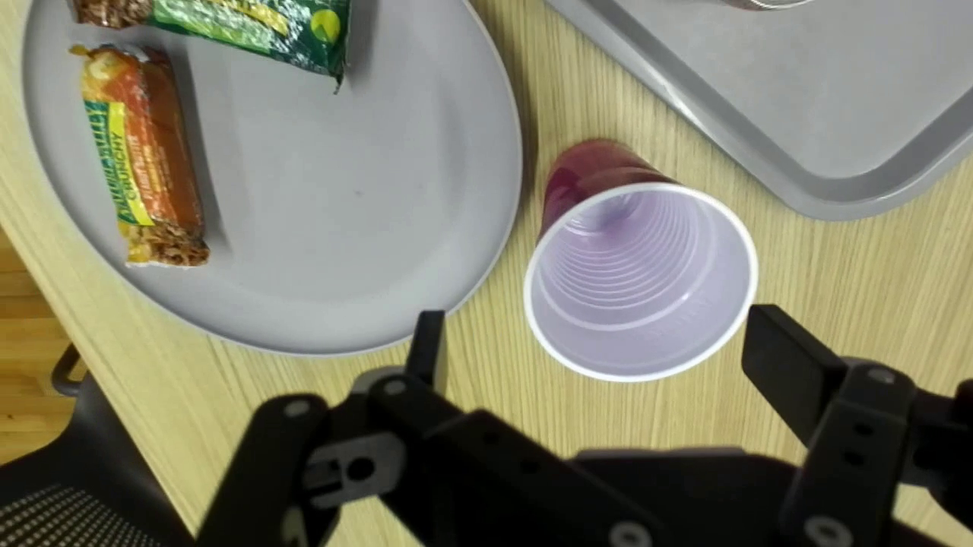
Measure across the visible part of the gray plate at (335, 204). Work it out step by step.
Actual size: about 26.2 cm
Edges: (48, 178), (521, 178)
Size in the image = 521 - 48 = 473 px
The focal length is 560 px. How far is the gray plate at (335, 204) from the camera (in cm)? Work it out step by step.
Depth = focal length * actual size / size in the image = 560 * 26.2 / 473 = 31.0 cm
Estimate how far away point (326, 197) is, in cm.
32.7
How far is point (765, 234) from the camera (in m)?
0.34
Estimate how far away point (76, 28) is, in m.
0.28
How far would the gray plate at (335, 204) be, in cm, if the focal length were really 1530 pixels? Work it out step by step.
Depth = focal length * actual size / size in the image = 1530 * 26.2 / 473 = 84.7 cm
